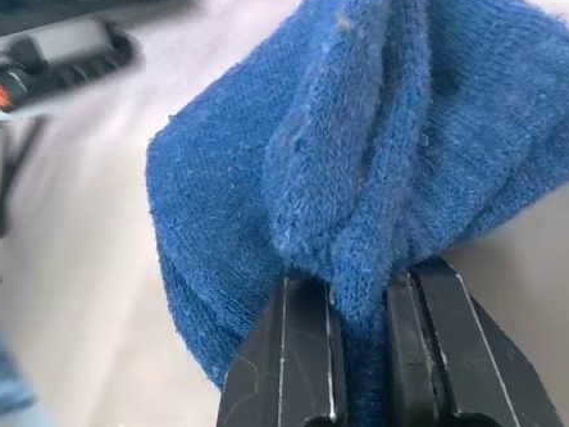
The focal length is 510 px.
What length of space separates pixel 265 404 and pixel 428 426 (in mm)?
20

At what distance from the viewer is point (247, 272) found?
0.09 m

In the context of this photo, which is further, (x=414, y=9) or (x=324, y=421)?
(x=414, y=9)

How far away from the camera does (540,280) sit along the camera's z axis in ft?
0.28

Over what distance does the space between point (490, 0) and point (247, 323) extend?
0.232 ft

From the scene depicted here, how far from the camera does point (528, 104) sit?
0.08 m

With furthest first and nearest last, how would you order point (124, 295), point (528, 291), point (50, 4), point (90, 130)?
point (90, 130) → point (124, 295) → point (50, 4) → point (528, 291)

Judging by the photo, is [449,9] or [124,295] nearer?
[449,9]

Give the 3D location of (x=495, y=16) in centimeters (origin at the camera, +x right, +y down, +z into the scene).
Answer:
(3.7, -3.4, 8.5)

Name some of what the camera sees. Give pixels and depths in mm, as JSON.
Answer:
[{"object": "crumpled blue knitted sock", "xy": [413, 131], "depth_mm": 84}]

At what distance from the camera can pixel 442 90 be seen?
8.8 cm

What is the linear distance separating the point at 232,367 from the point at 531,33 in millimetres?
72

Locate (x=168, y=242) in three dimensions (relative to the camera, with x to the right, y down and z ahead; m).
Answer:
(-0.022, 0.006, 0.099)

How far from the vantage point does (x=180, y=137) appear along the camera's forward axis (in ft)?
0.37

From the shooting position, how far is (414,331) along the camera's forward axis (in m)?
0.07

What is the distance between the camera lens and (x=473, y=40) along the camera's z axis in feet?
0.28

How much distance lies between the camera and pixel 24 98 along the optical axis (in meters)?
0.14
